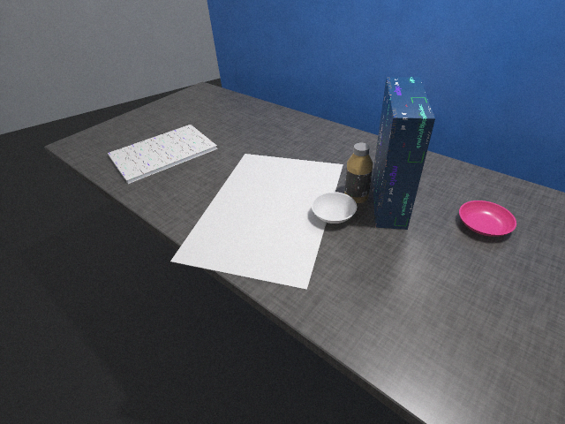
Which is more close to camera, the box at 401,150 or pixel 191,142?
Answer:
The box at 401,150.
How far does the book at 161,153 sit from pixel 539,4?
Answer:
89.0 cm.
Report the depth value at pixel 559,271.
Answer:
57.1 cm.
